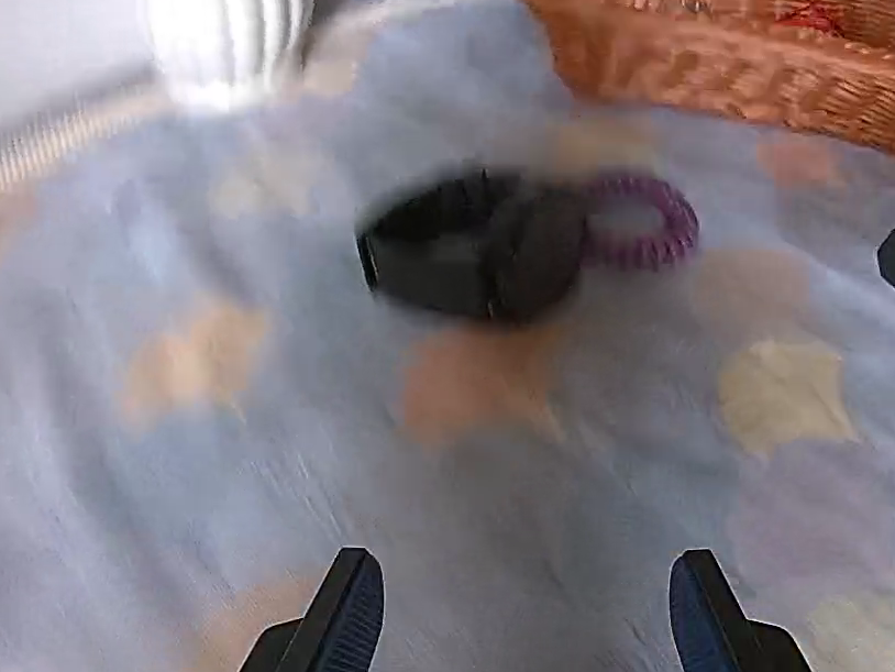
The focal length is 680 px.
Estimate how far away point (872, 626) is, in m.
0.16
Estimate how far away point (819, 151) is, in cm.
30.8
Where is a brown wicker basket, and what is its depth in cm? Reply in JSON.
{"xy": [652, 13], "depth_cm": 24.5}
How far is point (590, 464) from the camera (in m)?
0.19
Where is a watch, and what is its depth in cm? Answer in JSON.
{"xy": [493, 246], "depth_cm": 18.9}
